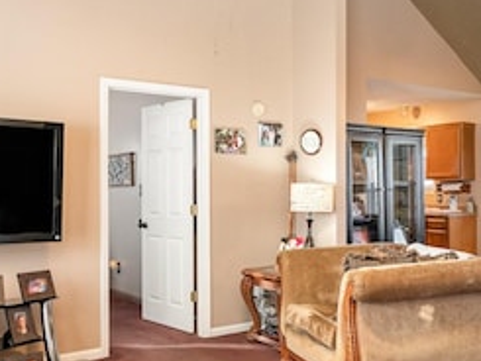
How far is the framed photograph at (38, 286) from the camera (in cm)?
365.5
